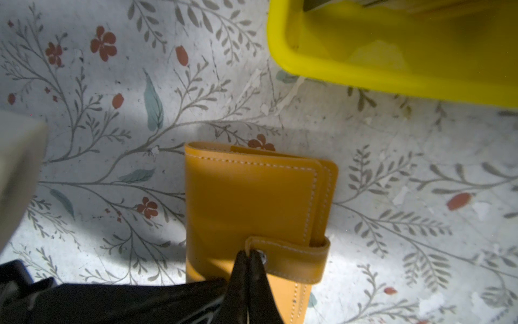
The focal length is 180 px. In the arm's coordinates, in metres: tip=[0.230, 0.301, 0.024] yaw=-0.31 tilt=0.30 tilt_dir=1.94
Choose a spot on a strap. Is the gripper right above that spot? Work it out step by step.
Strap: at (295, 262)
Going straight down, the gripper lands at: (255, 235)
Error right in the image ≈ 0.024 m
Error up in the image ≈ -0.001 m
Image right, in the arm's axes = (cos(yaw), sin(yaw)) = (cos(-0.31), sin(-0.31)) = (0.952, -0.305)
Image up, in the arm's axes = (-sin(yaw), cos(yaw)) = (0.305, 0.952)
Move = error right × image right + error up × image up = 0.024 × (0.952, -0.305) + (-0.001) × (0.305, 0.952) = (0.023, -0.008) m
Goal = tip + move = (0.230, 0.301) + (0.023, -0.008) = (0.253, 0.293) m
Distance to move = √(0.023² + (-0.008)²) = 0.024 m
Lined up (within 0.02 m)? 0.024 ≥ 0.02, so no
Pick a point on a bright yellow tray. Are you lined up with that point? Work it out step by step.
Bright yellow tray: at (348, 44)
Going straight down, the gripper lands at: (255, 235)
Error right in the image ≈ 0.044 m
Error up in the image ≈ 0.099 m
Image right, in the arm's axes = (cos(yaw), sin(yaw)) = (cos(-0.31), sin(-0.31)) = (0.952, -0.305)
Image up, in the arm's axes = (-sin(yaw), cos(yaw)) = (0.305, 0.952)
Move = error right × image right + error up × image up = 0.044 × (0.952, -0.305) + 0.099 × (0.305, 0.952) = (0.072, 0.081) m
Goal = tip + move = (0.230, 0.301) + (0.072, 0.081) = (0.302, 0.382) m
Distance to move = √(0.072² + 0.081²) = 0.108 m
Lined up (within 0.02 m)? 0.108 ≥ 0.02, so no
